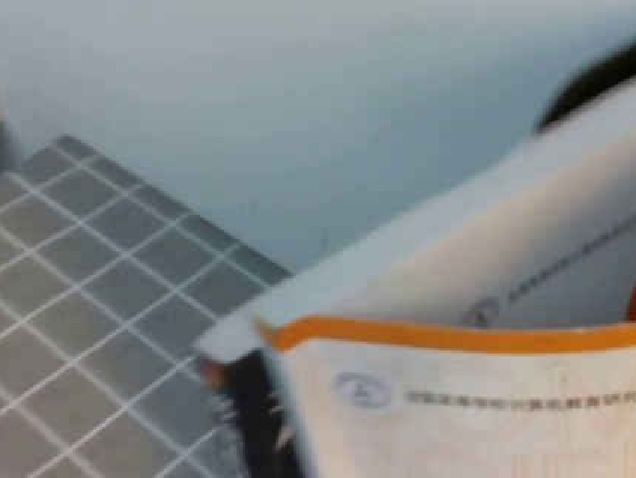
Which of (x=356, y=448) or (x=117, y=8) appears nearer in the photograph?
(x=356, y=448)

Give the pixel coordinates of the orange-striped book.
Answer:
[517,477]

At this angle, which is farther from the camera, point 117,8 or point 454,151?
point 117,8

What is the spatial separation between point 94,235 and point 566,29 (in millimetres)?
345

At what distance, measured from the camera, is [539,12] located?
1.233ft

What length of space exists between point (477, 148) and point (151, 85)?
0.825 feet

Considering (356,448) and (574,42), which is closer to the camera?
(356,448)

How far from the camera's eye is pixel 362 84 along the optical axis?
472mm

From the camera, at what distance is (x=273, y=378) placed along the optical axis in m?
0.22

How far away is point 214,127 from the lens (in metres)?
0.59

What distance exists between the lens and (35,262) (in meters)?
0.58

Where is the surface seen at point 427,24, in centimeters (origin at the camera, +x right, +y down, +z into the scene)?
(5.1, -9.9, 41.9)

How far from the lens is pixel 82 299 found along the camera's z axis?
55.9 cm

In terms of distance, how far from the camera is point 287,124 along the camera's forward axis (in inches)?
21.04

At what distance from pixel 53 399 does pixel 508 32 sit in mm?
312

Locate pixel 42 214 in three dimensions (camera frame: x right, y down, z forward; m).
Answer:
(-0.182, -0.016, 0.612)

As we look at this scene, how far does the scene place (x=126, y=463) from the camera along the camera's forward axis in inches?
18.86

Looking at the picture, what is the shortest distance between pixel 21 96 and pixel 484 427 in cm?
60.5
